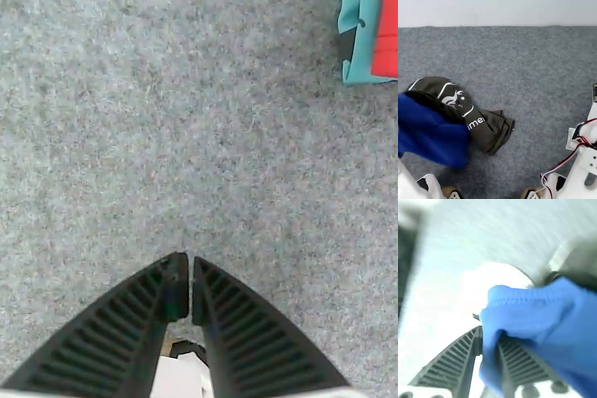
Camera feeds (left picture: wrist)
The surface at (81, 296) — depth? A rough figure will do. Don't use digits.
Two hundred forty-four millimetres
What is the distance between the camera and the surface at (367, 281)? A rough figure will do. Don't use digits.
Two hundred forty-three millimetres
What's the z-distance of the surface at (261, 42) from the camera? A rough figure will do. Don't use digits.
Two hundred twenty-two millimetres
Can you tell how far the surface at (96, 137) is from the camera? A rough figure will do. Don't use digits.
Two hundred thirty millimetres
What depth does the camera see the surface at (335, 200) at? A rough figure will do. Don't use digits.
Two hundred thirty-six millimetres
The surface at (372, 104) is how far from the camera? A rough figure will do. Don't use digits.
Two hundred twenty-seven millimetres
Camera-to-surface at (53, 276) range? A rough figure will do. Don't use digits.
Two hundred forty-three millimetres
